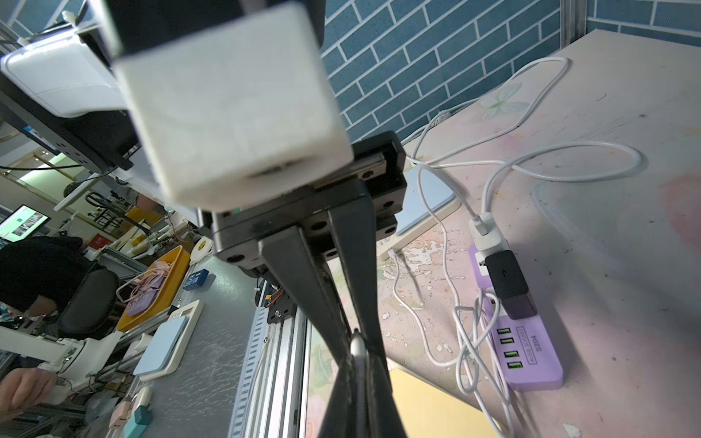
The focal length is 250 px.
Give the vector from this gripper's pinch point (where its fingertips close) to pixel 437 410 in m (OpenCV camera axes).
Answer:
(0.085, 0.124, 0.157)

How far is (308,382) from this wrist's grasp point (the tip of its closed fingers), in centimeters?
35.3

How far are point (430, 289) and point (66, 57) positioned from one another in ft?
1.48

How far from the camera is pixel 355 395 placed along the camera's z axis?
7.5 centimetres

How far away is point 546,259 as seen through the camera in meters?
0.31

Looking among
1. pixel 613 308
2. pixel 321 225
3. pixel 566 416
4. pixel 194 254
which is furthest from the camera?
pixel 194 254

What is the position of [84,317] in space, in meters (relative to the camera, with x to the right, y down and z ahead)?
(-1.152, 0.356, 1.047)

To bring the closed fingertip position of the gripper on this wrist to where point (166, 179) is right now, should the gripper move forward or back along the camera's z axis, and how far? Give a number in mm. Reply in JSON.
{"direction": "back", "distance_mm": 48}

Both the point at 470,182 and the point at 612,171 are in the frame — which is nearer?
the point at 612,171

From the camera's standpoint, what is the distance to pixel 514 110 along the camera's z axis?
513mm

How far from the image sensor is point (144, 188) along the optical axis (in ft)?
1.08

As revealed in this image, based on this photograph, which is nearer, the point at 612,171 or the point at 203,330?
the point at 612,171

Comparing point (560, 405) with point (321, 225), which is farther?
point (560, 405)

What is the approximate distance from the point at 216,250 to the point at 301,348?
0.39 m

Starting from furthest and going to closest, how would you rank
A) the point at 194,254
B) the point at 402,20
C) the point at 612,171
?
the point at 194,254 → the point at 402,20 → the point at 612,171

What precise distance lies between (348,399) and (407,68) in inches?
26.51

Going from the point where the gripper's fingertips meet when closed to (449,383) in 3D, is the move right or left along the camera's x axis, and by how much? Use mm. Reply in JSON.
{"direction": "right", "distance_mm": 111}

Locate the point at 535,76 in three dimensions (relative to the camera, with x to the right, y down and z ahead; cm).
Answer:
(40.1, -31.2, 54.5)

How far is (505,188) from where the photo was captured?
40.8 centimetres

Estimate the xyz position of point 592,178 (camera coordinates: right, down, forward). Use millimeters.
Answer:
(328, -63, 339)

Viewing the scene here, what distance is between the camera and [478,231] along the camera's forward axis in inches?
10.78

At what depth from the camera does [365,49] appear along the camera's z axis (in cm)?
56.5

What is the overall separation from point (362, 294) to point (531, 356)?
242 millimetres

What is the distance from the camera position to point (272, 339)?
48.5 centimetres

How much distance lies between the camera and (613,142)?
35.7 centimetres

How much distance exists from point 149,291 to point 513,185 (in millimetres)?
1425

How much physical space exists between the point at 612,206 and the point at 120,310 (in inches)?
68.03
